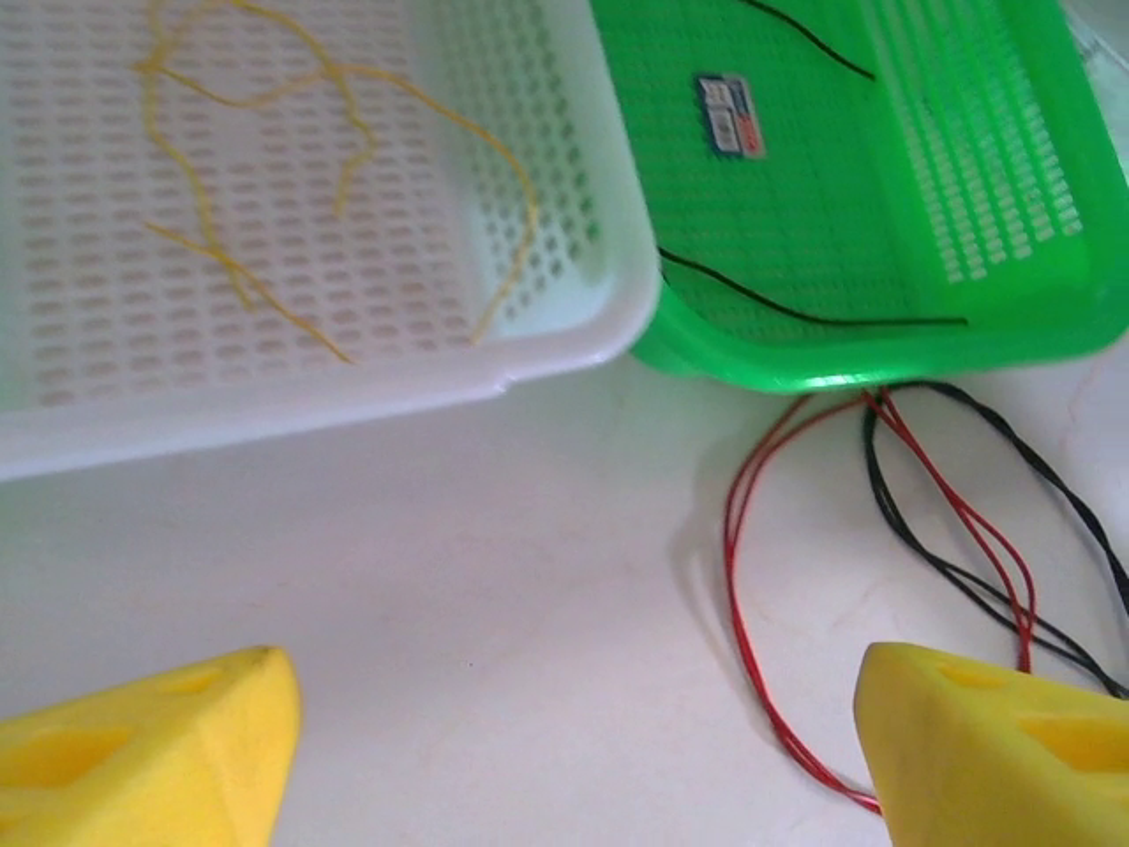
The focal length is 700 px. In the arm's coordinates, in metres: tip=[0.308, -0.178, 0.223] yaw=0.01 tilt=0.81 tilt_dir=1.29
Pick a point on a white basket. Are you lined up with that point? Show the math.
White basket: pixel (134, 353)
Going straight down, the gripper lands at: (433, 663)
Offset right in the image ~ -0.126 m
Offset up in the image ~ 0.117 m
Image right, in the arm's axes = (cos(yaw), sin(yaw)) = (cos(0.01), sin(0.01)) = (1.000, 0.010)
Image up, in the arm's axes = (-sin(yaw), cos(yaw)) = (-0.010, 1.000)
Move = offset right * image right + offset up * image up = -0.126 * (1.000, 0.010) + 0.117 * (-0.010, 1.000) = (-0.127, 0.116) m
Target = tip + move = (0.308, -0.178) + (-0.127, 0.116) = (0.181, -0.062) m
Distance to move = sqrt((-0.127)**2 + 0.116**2) = 0.172 m
Lined up (within 0.02 m)? 0.172 >= 0.02, so no
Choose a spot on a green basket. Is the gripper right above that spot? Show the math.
Green basket: pixel (942, 186)
Going straight down, the gripper lands at: (433, 663)
Offset right in the image ~ 0.267 m
Offset up in the image ~ 0.251 m
Image right, in the arm's axes = (cos(yaw), sin(yaw)) = (cos(0.01), sin(0.01)) = (1.000, 0.010)
Image up, in the arm's axes = (-sin(yaw), cos(yaw)) = (-0.010, 1.000)
Move = offset right * image right + offset up * image up = 0.267 * (1.000, 0.010) + 0.251 * (-0.010, 1.000) = (0.264, 0.254) m
Target = tip + move = (0.308, -0.178) + (0.264, 0.254) = (0.572, 0.076) m
Distance to move = sqrt(0.264**2 + 0.254**2) = 0.366 m
Lined up (within 0.02 m)? 0.366 >= 0.02, so no
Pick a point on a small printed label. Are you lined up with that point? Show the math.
Small printed label: pixel (727, 96)
Going straight down, the gripper lands at: (433, 663)
Offset right in the image ~ 0.148 m
Offset up in the image ~ 0.306 m
Image right, in the arm's axes = (cos(yaw), sin(yaw)) = (cos(0.01), sin(0.01)) = (1.000, 0.010)
Image up, in the arm's axes = (-sin(yaw), cos(yaw)) = (-0.010, 1.000)
Move = offset right * image right + offset up * image up = 0.148 * (1.000, 0.010) + 0.306 * (-0.010, 1.000) = (0.145, 0.307) m
Target = tip + move = (0.308, -0.178) + (0.145, 0.307) = (0.453, 0.129) m
Distance to move = sqrt(0.145**2 + 0.307**2) = 0.340 m
Lined up (within 0.02 m)? 0.340 >= 0.02, so no
